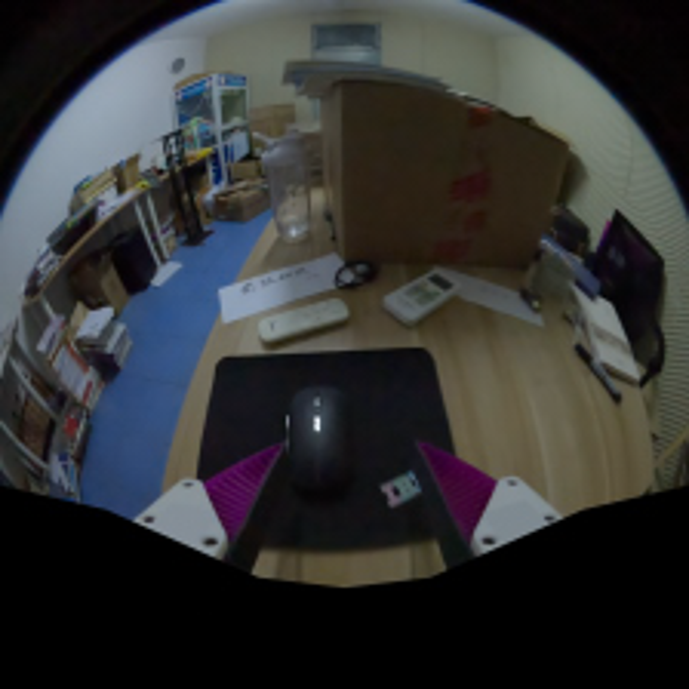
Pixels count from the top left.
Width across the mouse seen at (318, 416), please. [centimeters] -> 5.3 cm or so.
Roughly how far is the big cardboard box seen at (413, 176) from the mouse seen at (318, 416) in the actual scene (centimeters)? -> Close to 33.4 cm.
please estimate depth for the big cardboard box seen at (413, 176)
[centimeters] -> Looks like 31.7 cm.
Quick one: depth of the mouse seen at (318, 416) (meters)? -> Somewhere near 0.225 m.
